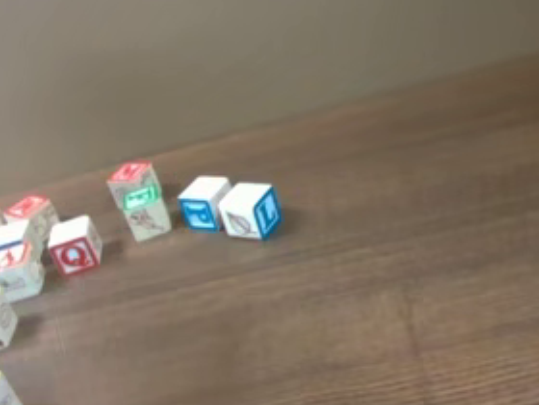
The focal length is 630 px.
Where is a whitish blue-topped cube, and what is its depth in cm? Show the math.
Location: (199, 199)
Edge pixels: (195, 227), (209, 177)
Span in pixels = √((209 − 195)² + (227 − 177)²) = 52 px
True span ≈ 4.0 cm
Depth = focal length × true span / span in pixels = 630 × 4.0 / 52 = 48.5 cm
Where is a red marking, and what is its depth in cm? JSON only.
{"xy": [131, 170], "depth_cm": 54.1}
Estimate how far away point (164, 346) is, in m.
0.38
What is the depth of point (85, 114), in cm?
61.6
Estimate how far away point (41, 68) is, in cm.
59.1
